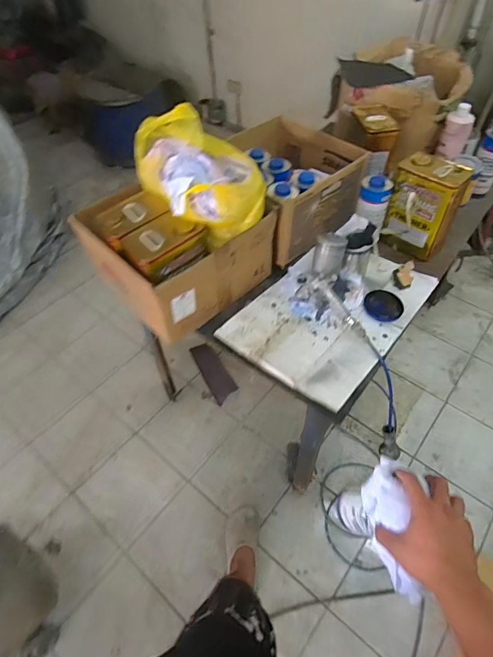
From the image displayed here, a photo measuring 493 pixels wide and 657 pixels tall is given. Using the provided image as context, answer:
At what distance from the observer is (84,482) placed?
1.436m

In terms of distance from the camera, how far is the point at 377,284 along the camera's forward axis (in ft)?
3.571

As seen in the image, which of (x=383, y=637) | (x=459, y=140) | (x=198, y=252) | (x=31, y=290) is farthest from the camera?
(x=31, y=290)

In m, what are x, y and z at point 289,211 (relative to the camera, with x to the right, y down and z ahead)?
(0.110, -0.301, 1.002)

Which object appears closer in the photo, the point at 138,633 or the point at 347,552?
the point at 138,633

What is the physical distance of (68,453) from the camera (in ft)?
4.910

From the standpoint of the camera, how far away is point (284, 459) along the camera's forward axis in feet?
4.804

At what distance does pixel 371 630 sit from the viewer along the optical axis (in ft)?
3.777

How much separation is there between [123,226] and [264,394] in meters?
0.960

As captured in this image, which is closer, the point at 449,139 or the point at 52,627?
the point at 52,627

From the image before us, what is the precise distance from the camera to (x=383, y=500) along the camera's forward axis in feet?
1.760

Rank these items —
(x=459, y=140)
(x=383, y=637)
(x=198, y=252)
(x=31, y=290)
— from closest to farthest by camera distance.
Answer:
(x=198, y=252) → (x=383, y=637) → (x=459, y=140) → (x=31, y=290)

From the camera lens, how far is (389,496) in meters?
0.533

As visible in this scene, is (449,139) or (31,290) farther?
(31,290)

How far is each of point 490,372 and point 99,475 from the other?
165.6cm

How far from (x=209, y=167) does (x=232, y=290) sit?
31.6 centimetres

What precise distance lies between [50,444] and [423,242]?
150.6 centimetres

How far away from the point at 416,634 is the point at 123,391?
1308mm

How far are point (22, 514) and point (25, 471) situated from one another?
0.520ft

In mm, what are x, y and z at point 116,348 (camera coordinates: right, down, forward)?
(-607, 94, 1813)

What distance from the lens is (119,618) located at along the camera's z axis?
118.1cm

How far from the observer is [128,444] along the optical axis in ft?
4.971

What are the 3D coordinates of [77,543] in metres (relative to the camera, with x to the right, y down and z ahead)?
(-0.561, 0.715, 1.292)
